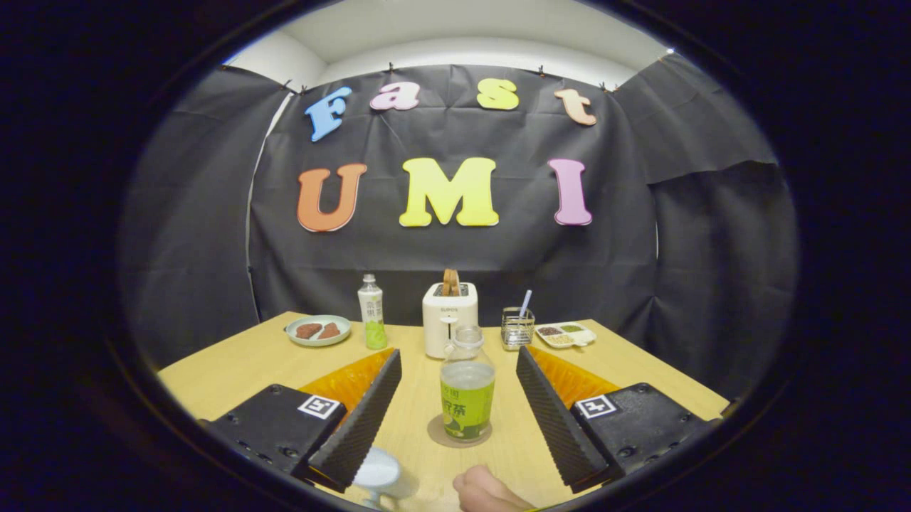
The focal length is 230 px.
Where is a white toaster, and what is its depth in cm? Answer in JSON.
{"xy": [450, 311], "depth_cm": 46.7}
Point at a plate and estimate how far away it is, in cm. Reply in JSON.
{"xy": [324, 318], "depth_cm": 63.6}
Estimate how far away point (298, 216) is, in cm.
75.2
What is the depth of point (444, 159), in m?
0.775
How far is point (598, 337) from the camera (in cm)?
55.0
